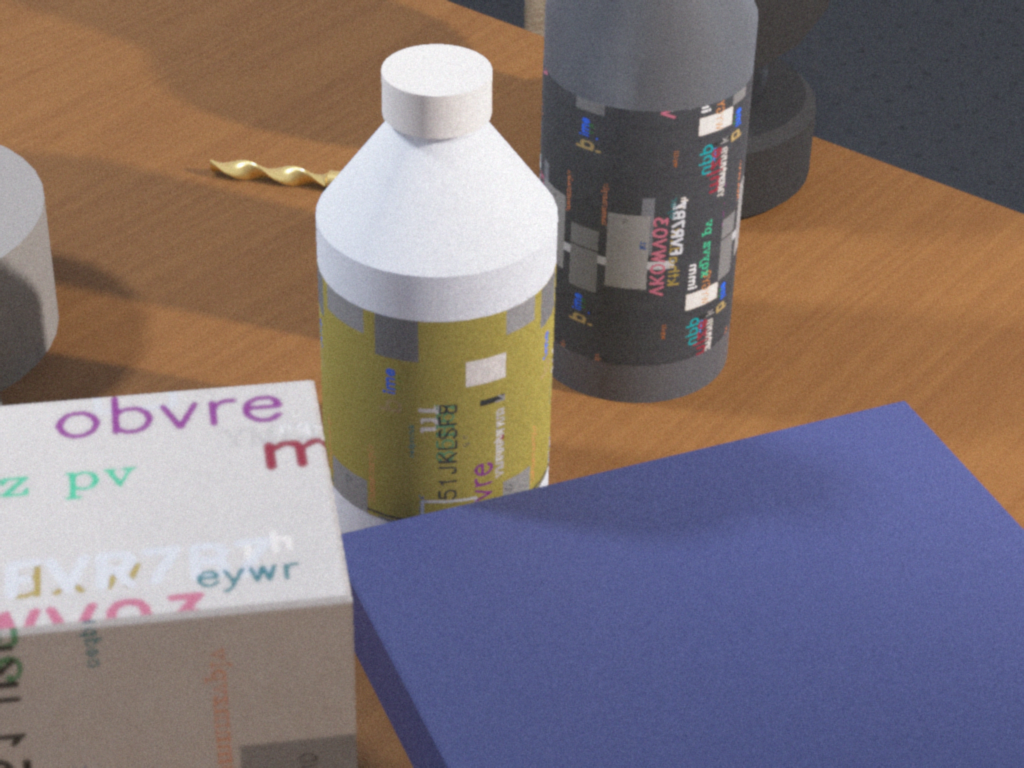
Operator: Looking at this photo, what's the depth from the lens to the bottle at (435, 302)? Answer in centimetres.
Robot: 60.7
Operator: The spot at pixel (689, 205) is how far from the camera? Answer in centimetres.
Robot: 69.0
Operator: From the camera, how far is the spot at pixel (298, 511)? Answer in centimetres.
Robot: 33.1
